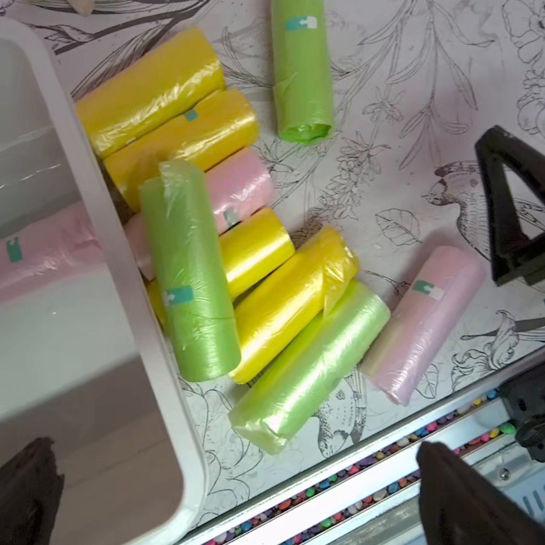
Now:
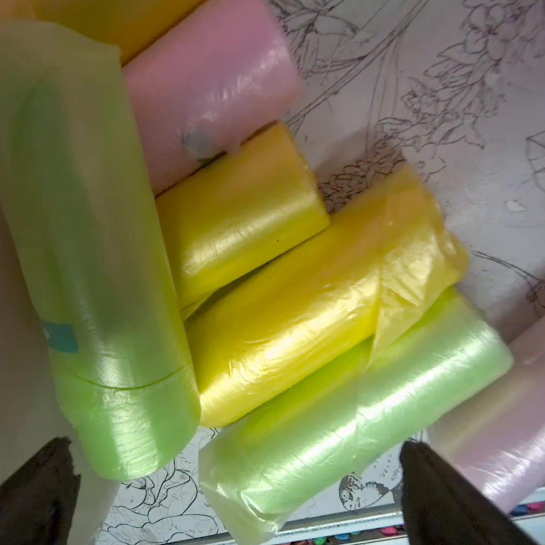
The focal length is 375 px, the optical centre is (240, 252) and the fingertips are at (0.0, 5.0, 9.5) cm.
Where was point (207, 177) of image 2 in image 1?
[234, 232]
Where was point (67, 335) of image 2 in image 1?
[186, 292]
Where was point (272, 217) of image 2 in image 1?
[269, 248]
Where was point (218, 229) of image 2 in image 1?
[243, 256]
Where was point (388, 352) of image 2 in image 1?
[332, 315]
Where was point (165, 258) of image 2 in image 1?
[223, 264]
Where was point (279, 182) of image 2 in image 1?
[270, 232]
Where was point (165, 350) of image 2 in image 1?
[231, 308]
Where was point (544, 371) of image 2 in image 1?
[406, 318]
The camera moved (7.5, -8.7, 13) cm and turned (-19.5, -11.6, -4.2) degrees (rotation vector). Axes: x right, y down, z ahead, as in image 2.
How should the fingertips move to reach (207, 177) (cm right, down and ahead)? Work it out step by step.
Match in image 1: (234, 232)
Lens distortion: small
With the camera's turn undone = (234, 232) rotated by (19.5, 11.6, 4.2) degrees = (321, 97)
Parallax in x = 321 - 207 = 114 px
Pixels from centre = 321 - 240 = 81 px
Depth = (focal length × move right - pixels from centre × move ahead) / parallax = (375 × 7.5 - 81 × 13) / 114 = (2812.5 - 1053) / 114 = 1759.5 / 114 = 15.4 cm
Right of the camera ≈ -1.3 cm
Down from the camera ≈ -2.9 cm
Offset = (right, down, depth) - fingertips = (-1.3, -2.9, 15.4) - (0.0, 5.0, 9.5) = (-1.3, -7.9, 5.9) cm
Between the fingers? no
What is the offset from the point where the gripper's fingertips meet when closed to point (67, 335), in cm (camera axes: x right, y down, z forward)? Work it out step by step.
Match in image 1: (186, 292)
Lens distortion: small
With the camera's turn undone = (186, 292) rotated by (19.5, 11.6, 4.2) degrees = (265, 161)
Parallax in x = 265 - 67 = 198 px
Pixels from centre = 265 - 240 = 25 px
Depth = (focal length × move right - pixels from centre × move ahead) / parallax = (375 × 7.5 - 25 × 13) / 198 = (2812.5 - 325) / 198 = 2487.5 / 198 = 12.6 cm
Right of the camera ≈ -5.8 cm
Down from the camera ≈ 2.6 cm
Offset = (right, down, depth) - fingertips = (-5.8, 2.6, 12.6) - (0.0, 5.0, 9.5) = (-5.8, -2.4, 3.1) cm
Between the fingers? no
